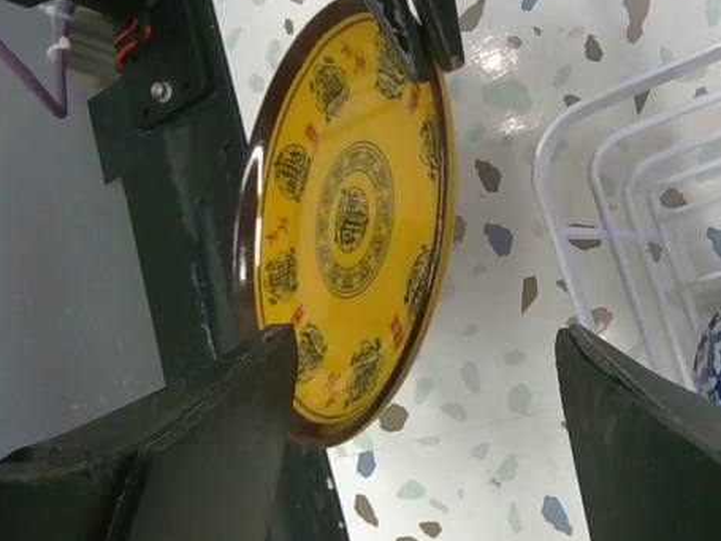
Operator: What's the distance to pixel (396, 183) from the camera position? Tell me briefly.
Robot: I'd estimate 19.8 centimetres.
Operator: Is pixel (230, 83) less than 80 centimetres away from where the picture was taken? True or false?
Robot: true
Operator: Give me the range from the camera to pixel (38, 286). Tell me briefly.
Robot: That's 50.9 centimetres.
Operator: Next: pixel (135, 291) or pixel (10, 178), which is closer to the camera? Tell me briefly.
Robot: Pixel (135, 291), by the look of it.
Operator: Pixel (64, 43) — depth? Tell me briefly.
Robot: 48.8 centimetres from the camera.
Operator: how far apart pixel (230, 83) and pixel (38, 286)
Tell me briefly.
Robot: Estimated: 23.6 centimetres.
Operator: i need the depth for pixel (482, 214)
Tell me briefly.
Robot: Approximately 31.0 centimetres.
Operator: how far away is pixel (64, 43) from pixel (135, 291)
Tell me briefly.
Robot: Somewhere around 20.1 centimetres.
